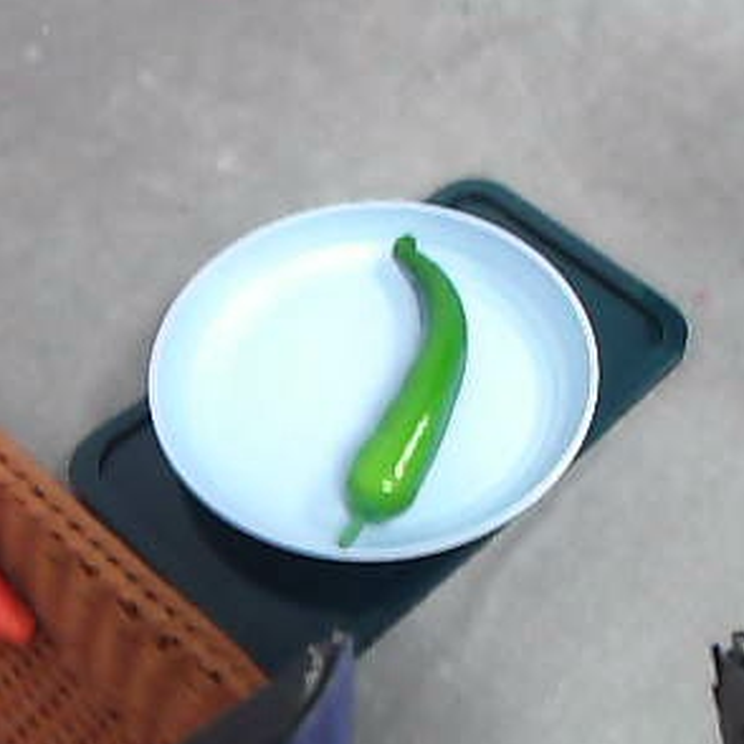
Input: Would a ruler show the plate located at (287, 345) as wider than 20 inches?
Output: No
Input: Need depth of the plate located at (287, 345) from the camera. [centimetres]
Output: 55.5 centimetres
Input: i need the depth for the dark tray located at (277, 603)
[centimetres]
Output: 47.8 centimetres
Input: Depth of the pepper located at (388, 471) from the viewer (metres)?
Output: 0.495 metres
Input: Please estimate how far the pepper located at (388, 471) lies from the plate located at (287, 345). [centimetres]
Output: 10.3 centimetres
